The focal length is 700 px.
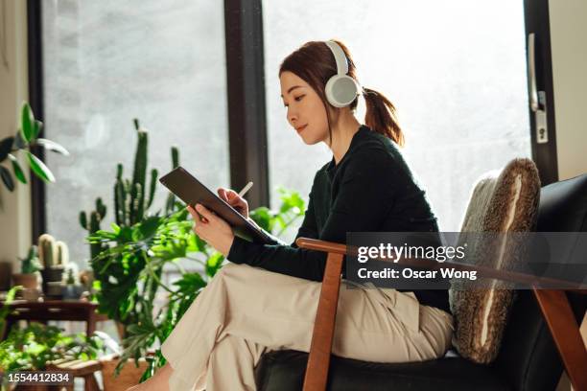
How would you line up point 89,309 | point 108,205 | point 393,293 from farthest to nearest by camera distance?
point 108,205 → point 89,309 → point 393,293

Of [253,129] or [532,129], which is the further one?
[253,129]

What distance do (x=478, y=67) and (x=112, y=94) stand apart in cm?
191

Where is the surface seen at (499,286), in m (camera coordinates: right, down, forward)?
(0.45, 0.20, 1.53)

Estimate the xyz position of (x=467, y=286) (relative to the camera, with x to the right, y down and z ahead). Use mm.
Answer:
(403, 210, 1615)

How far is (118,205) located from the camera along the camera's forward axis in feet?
9.62

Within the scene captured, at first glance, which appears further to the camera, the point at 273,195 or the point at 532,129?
the point at 273,195

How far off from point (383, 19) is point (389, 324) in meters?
1.49

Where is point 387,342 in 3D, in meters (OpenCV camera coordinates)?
(0.21, 0.33, 1.57)

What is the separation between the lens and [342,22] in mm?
2816

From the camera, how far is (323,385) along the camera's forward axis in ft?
4.83

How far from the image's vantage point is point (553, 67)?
216 cm

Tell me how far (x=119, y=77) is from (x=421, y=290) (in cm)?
235

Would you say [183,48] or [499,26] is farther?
[183,48]

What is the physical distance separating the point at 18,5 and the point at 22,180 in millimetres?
1031

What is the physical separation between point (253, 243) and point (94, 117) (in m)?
2.20

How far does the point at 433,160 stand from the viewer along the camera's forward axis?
2.57 m

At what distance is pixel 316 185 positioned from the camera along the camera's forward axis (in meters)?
2.08

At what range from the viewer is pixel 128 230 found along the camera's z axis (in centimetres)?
244

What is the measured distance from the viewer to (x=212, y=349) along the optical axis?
5.22 feet

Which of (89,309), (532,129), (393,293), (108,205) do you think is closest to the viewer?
(393,293)

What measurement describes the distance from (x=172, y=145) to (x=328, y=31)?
3.09ft

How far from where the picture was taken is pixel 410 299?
1616mm
